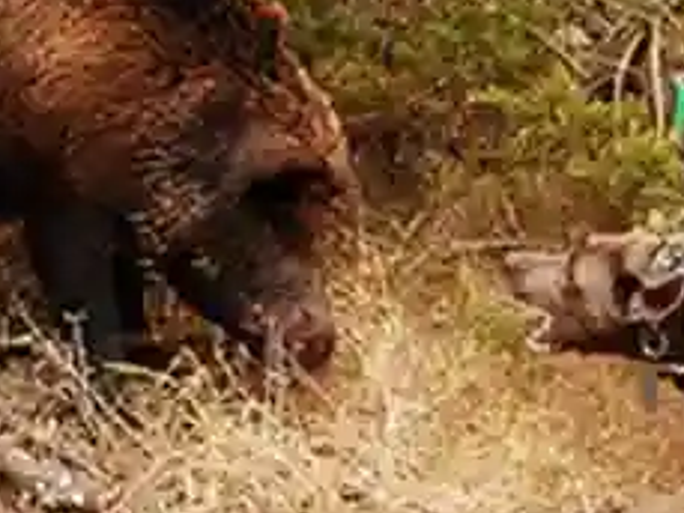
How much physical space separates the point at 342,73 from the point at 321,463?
1.44 meters

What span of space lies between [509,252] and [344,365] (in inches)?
21.3

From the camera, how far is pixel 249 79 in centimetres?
628

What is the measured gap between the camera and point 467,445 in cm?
596

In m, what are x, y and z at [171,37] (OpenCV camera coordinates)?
(-0.41, -0.54, 6.24)

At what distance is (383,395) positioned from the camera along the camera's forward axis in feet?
20.3

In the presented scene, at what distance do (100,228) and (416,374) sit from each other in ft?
2.81

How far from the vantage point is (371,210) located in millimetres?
7107

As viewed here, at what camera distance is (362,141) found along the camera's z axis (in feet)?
23.4

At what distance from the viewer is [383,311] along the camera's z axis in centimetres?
661

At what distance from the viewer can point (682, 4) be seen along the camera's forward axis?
6.76 meters

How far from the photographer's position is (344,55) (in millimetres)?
6882

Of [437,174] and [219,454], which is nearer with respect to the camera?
[219,454]

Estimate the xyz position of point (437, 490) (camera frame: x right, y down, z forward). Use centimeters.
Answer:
(21, 52, 569)

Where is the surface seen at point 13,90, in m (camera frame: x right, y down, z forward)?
(-0.79, -0.40, 6.22)

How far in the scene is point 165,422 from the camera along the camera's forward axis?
6006 millimetres

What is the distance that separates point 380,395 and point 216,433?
51 centimetres

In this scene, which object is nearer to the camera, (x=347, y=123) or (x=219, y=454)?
(x=219, y=454)

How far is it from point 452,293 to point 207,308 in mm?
744

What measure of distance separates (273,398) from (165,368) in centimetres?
38
